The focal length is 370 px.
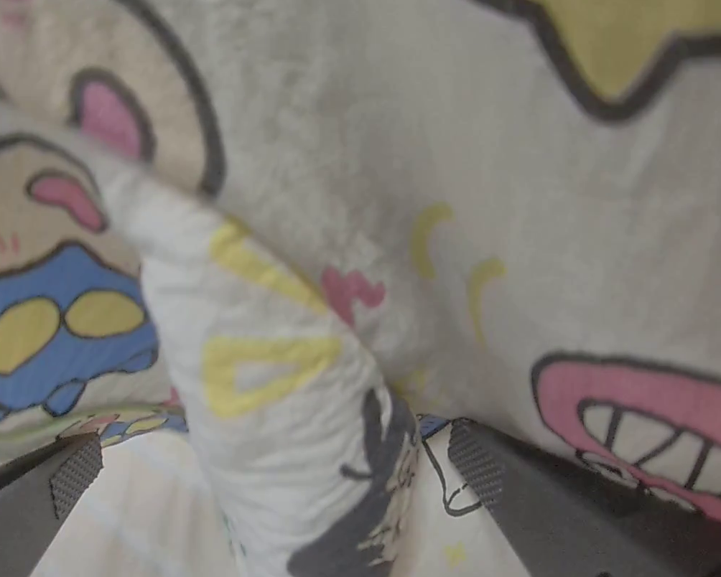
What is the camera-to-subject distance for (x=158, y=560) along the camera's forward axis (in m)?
0.234

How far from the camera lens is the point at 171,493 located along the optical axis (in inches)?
11.29

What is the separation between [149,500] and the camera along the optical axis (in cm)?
28.0

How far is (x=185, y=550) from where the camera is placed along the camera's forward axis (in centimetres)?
24.3

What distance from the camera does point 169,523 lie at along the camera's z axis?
0.859ft

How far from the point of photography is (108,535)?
0.247 meters

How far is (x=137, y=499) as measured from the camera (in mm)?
280
